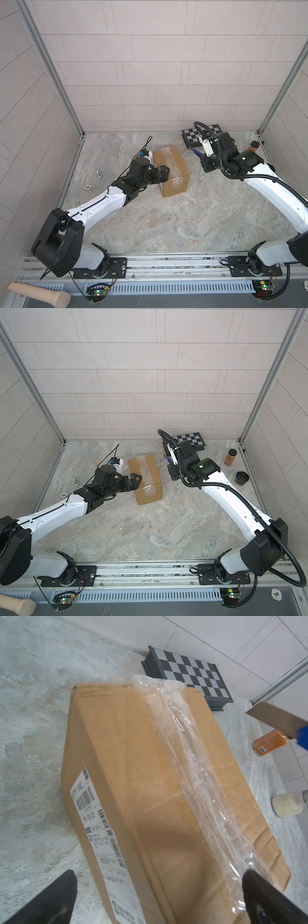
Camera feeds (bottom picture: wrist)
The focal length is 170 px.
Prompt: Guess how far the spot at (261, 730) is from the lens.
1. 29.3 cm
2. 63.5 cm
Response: 2.

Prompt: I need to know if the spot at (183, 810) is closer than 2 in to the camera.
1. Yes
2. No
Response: 2.

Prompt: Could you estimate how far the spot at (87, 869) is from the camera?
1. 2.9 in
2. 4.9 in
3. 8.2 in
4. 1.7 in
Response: 3.

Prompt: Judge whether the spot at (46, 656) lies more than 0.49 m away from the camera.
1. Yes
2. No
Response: 2.

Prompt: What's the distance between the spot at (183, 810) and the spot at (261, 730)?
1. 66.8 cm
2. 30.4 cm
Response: 1.

